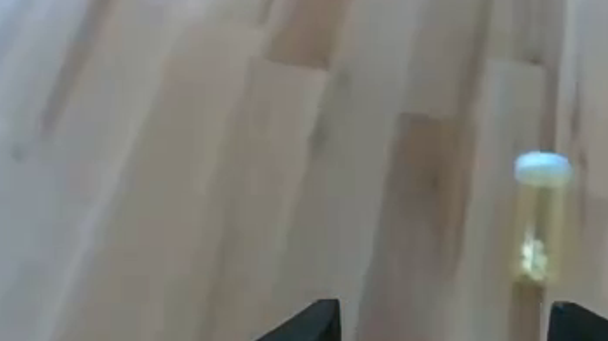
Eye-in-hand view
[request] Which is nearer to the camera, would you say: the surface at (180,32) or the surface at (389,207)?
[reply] The surface at (389,207).
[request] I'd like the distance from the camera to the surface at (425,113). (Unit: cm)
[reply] 30.9 cm.
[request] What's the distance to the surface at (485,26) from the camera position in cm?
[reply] 33.4 cm.
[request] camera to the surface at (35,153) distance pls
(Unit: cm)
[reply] 31.8 cm.
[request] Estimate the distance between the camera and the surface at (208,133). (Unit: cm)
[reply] 31.5 cm.
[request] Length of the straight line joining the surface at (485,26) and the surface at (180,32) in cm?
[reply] 17.7 cm.
